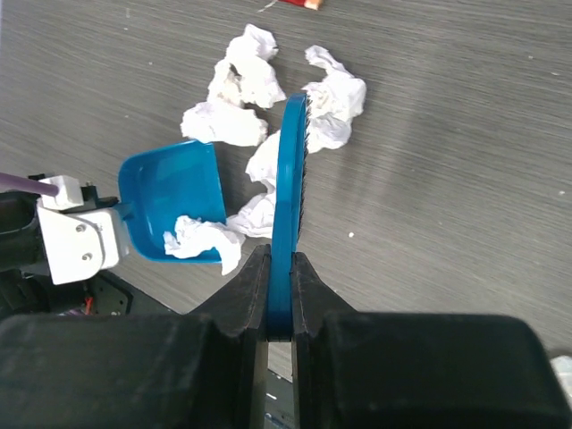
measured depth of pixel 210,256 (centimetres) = 36
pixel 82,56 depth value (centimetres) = 45
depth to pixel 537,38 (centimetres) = 26
